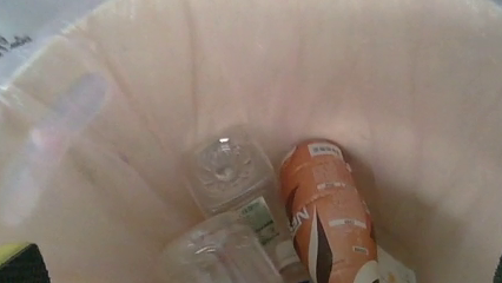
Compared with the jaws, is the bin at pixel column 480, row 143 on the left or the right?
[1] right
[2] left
[1] right
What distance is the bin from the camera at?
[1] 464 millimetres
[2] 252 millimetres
[2] 252 millimetres
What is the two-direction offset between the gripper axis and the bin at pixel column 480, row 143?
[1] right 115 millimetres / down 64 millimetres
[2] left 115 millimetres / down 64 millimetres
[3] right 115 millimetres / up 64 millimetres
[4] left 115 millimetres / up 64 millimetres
[1] right 115 millimetres / down 64 millimetres
